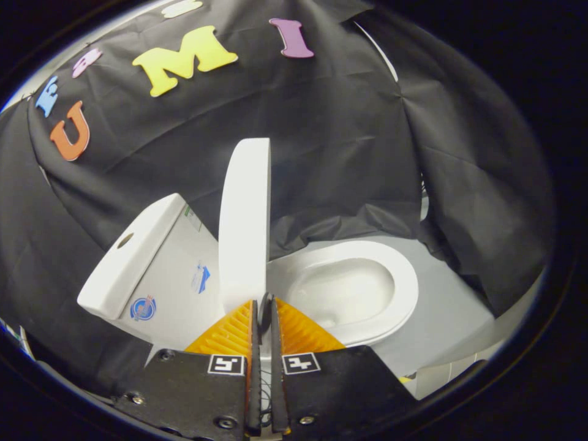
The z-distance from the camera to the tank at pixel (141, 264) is 244 millimeters.
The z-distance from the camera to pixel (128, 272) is 211 millimeters.
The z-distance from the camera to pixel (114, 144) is 568 millimeters.
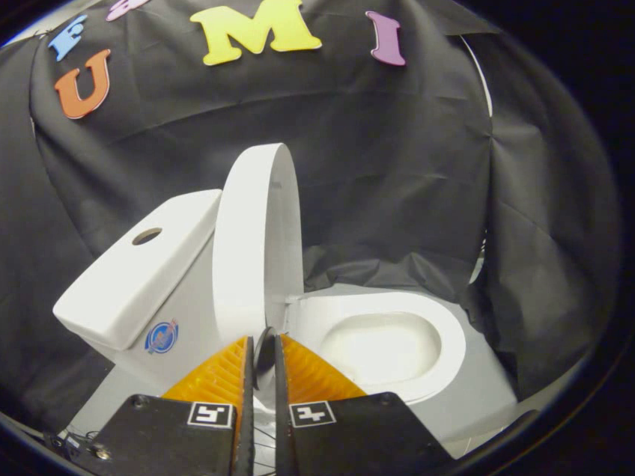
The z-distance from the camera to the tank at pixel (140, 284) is 199 millimeters.
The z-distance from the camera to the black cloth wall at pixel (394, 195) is 1018 millimeters.
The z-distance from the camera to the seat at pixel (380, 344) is 539 millimeters.
